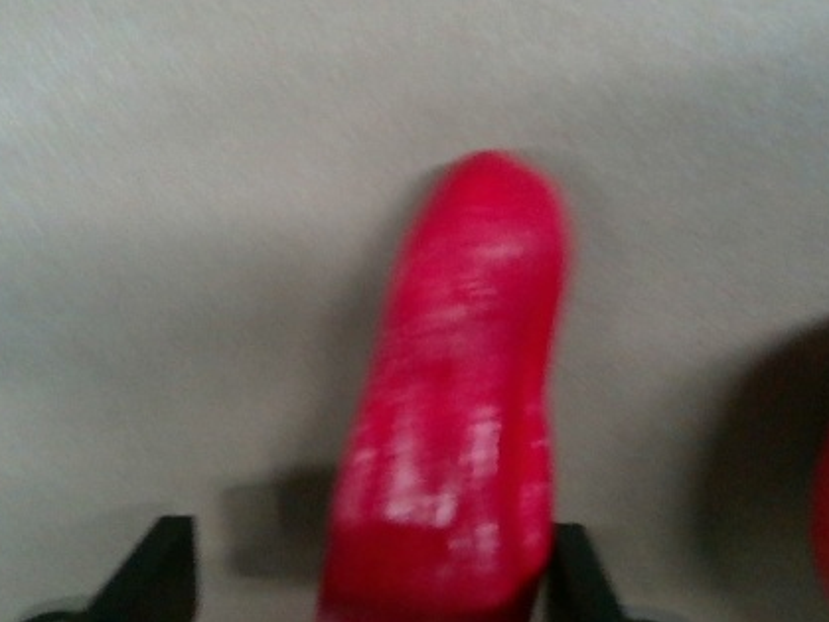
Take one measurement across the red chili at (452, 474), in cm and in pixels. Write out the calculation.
Real size ≈ 3.6 cm
Opposite edges: (349, 445), (552, 504)
Size in pixels = √((552 - 349)² + (504 - 445)²) = 211 px
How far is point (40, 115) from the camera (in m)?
0.141
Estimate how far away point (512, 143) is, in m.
0.142
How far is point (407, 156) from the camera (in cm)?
14.2
